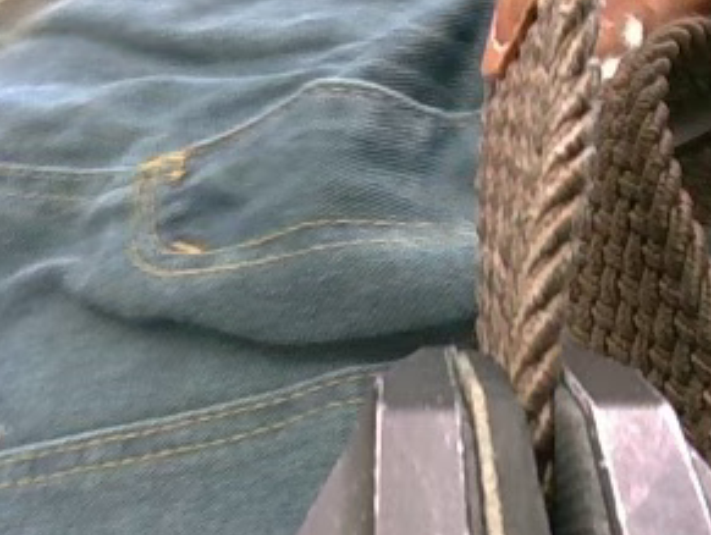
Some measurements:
The range from the camera to point x=626, y=516 is 0.064 m.
The additional distance from the camera to point x=150, y=81, beyond the belt strap at pixel x=631, y=252, is 0.143 m.
Between point x=563, y=86 and point x=120, y=189, the one lying at greater depth is point x=120, y=189.
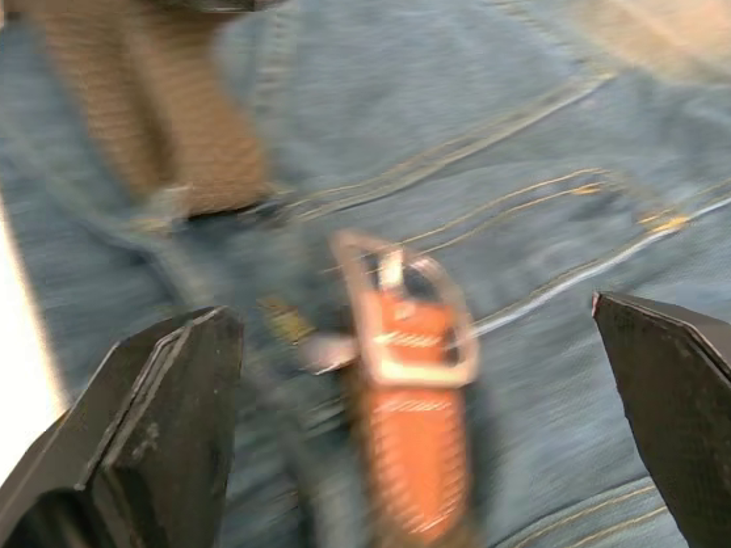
The range from the camera to the buckle at pixel x=402, y=316 is 0.144 m.
Between point x=189, y=399 and point x=368, y=215, the one lying at greater depth is point x=368, y=215.
